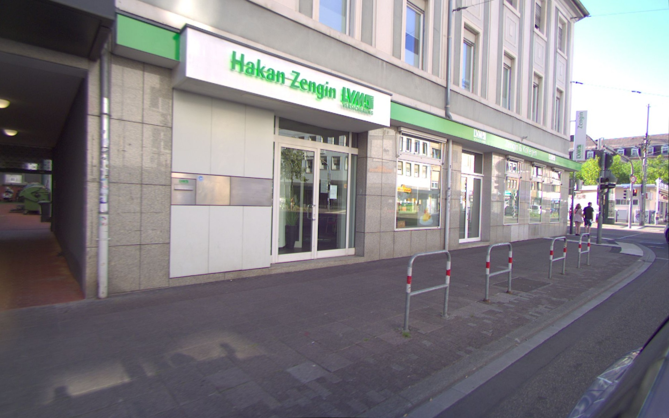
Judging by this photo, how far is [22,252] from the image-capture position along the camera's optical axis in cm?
773

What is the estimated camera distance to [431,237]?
9.91m

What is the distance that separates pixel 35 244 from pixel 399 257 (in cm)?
933

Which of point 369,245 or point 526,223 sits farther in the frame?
point 526,223

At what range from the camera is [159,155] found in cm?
524

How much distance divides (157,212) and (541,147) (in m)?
14.4

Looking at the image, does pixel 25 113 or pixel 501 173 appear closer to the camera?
pixel 25 113

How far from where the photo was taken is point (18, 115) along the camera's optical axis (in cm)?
782

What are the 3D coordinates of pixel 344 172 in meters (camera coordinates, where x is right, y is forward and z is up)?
(0.37, 8.89, 0.81)

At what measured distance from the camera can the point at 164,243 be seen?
210 inches

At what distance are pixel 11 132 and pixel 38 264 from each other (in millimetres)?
5090

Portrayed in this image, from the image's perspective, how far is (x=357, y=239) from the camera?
8405 millimetres

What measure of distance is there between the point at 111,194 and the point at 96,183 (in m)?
0.23

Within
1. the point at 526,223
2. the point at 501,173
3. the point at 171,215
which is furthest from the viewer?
the point at 526,223

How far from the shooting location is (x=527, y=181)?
46.9ft

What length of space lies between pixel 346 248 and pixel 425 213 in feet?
9.48

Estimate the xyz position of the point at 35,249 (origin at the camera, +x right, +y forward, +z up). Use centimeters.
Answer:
(-698, 819, -101)

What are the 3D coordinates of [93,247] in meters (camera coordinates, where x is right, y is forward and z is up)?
(-3.23, 4.72, -0.56)

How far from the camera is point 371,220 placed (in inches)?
327

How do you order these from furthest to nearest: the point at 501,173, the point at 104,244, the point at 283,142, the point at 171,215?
the point at 501,173 → the point at 283,142 → the point at 171,215 → the point at 104,244

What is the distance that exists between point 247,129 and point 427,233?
5.93 metres

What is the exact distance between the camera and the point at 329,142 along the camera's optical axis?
30.3 feet

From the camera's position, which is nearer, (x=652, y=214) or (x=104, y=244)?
(x=104, y=244)
